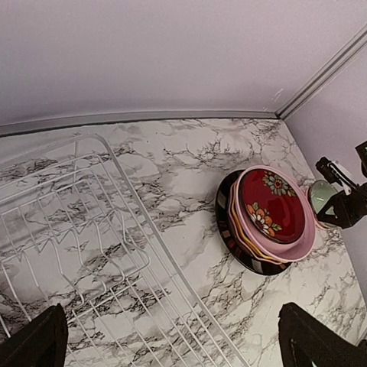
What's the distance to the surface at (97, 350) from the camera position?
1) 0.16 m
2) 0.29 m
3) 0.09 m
2

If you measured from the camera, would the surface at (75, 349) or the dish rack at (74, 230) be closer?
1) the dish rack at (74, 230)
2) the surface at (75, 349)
2

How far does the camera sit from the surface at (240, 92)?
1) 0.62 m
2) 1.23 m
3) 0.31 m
1

